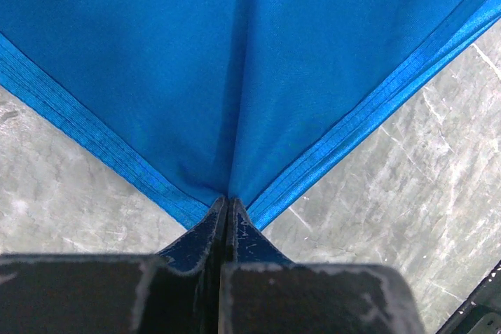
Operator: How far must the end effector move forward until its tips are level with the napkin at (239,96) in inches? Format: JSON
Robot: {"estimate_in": 1.5}
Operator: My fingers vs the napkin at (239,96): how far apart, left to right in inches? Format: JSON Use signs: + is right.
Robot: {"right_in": 0.2}
